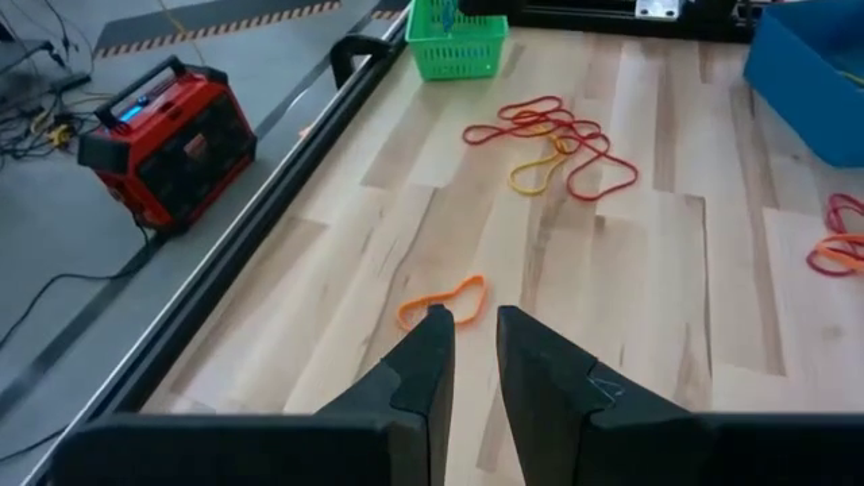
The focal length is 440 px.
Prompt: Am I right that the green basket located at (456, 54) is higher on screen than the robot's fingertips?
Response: yes

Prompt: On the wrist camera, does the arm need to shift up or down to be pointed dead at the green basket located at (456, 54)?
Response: up

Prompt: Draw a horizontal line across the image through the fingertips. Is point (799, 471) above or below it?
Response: below

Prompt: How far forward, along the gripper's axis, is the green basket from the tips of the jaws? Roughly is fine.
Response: 44 centimeters

